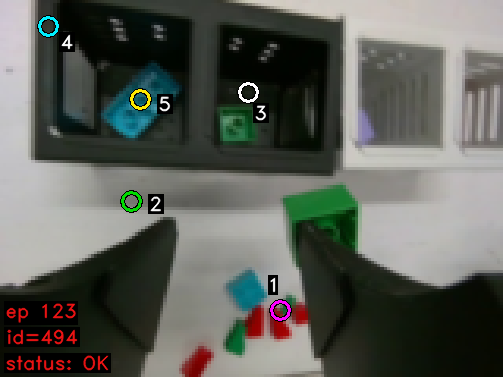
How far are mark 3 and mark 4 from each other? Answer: 6.9 in
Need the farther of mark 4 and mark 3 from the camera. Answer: mark 3
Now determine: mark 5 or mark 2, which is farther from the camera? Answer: mark 2
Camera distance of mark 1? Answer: 13.8 in
